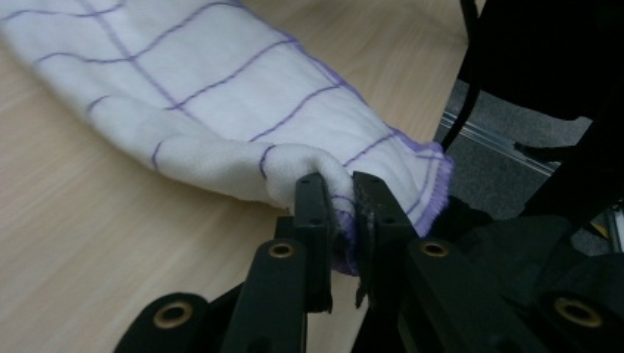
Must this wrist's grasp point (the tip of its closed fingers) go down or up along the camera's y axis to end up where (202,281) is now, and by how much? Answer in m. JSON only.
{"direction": "down", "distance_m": 0.033}

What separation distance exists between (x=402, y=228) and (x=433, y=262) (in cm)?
1.1

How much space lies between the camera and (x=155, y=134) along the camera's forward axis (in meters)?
0.130

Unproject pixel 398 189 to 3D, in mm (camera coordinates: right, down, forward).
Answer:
(37, 5, 137)

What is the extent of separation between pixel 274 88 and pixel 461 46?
0.188 m

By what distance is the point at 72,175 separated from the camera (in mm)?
138

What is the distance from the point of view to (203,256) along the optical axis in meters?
0.129

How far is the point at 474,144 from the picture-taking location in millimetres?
1146

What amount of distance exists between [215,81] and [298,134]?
57 millimetres

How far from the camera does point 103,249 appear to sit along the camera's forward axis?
123 millimetres

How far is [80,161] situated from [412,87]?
7.88 inches

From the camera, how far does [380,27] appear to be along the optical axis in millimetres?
262

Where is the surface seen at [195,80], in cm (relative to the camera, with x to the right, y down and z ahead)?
(-6.2, -5.1, 16.9)

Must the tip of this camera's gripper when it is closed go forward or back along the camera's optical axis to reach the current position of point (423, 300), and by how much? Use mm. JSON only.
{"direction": "back", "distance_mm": 53}

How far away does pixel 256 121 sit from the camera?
0.527 feet

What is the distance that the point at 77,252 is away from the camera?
0.121 metres

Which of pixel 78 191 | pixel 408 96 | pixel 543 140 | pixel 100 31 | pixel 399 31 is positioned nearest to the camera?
pixel 78 191

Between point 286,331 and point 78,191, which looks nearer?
point 286,331

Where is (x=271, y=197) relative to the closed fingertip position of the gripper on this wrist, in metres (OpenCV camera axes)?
(-0.025, 0.000, 0.004)

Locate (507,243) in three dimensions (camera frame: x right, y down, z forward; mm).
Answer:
(139, 47, 226)

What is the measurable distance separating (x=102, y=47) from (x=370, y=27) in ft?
0.623

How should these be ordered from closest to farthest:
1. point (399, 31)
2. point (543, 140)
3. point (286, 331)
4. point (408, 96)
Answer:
point (286, 331), point (408, 96), point (399, 31), point (543, 140)

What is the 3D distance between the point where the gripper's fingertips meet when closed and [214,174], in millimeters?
46

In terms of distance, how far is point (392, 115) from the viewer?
20.1 centimetres

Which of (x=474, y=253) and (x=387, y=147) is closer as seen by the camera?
(x=387, y=147)

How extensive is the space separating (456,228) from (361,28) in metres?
0.182

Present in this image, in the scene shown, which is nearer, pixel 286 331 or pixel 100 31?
pixel 286 331
